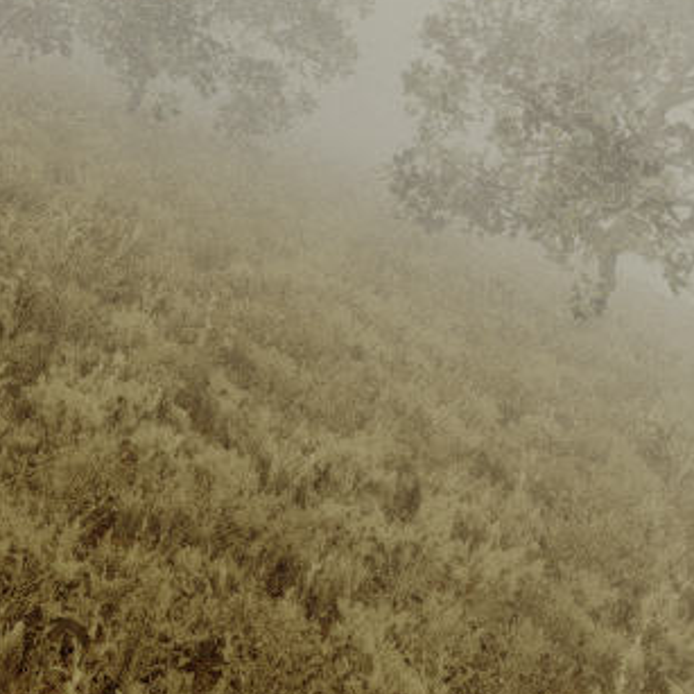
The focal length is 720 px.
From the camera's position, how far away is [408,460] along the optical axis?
21.5 feet

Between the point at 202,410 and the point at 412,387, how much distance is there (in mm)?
2179

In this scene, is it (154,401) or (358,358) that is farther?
(358,358)

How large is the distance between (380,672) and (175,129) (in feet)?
66.2

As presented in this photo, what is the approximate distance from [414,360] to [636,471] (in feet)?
8.46

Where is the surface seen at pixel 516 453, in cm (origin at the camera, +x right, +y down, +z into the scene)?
(167, 97, 738)

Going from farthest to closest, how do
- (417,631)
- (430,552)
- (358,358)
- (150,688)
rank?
(358,358)
(430,552)
(417,631)
(150,688)

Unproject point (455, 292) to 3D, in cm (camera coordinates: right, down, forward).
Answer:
(181, -96, 1205)

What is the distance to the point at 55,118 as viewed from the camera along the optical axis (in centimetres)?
1450

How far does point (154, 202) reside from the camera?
1116 centimetres

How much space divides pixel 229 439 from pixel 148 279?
1951 millimetres

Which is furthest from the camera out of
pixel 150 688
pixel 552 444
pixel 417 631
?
pixel 552 444

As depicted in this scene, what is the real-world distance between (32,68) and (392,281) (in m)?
17.0

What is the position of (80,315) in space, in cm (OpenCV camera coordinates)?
(-230, -32, 642)

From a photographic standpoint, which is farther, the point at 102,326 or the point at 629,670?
the point at 102,326

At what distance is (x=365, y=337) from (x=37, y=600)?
17.4ft

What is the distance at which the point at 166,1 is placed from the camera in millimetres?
15524

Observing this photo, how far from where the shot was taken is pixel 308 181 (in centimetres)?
2085

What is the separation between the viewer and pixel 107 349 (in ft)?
20.8

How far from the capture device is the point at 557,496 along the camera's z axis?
6.72 metres

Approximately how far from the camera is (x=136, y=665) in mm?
3667

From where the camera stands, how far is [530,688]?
4.24 meters
